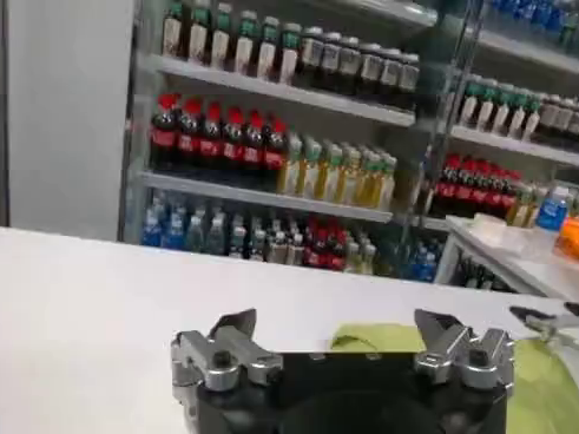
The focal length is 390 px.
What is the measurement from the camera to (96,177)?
73.13 inches

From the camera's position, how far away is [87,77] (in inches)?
67.96

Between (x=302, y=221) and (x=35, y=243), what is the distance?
108.8 cm

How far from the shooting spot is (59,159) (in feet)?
5.97

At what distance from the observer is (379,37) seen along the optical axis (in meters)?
1.57

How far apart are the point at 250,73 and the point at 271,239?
576 mm

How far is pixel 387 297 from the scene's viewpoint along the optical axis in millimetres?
629

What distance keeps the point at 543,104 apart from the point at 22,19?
2112 mm

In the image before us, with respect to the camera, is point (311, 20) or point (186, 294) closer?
point (186, 294)

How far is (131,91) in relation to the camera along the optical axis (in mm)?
1129

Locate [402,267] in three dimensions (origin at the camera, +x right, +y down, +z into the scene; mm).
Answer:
(420, 186, 1416)

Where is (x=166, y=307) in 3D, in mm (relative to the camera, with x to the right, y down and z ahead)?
(-151, 112, 490)

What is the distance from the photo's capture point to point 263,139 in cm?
134.2

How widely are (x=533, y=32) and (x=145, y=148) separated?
147.9 centimetres

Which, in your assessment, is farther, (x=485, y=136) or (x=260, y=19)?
(x=485, y=136)

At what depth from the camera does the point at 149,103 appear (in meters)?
1.26
